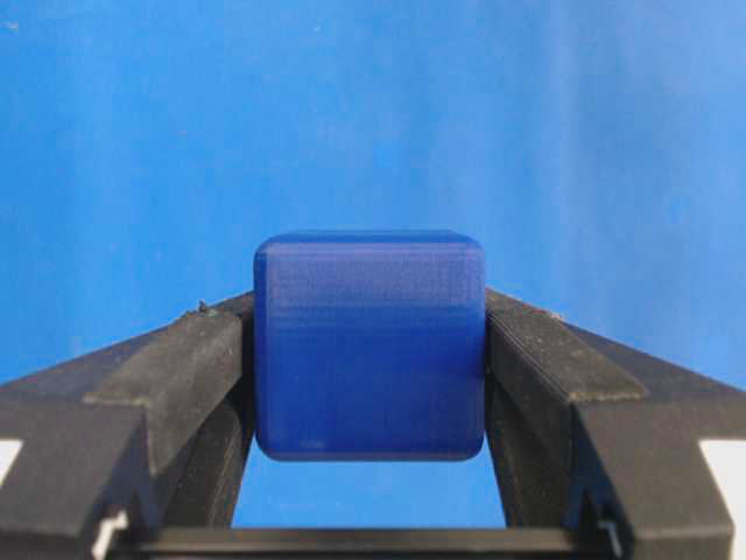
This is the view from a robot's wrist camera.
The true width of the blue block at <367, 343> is 4.2 cm.
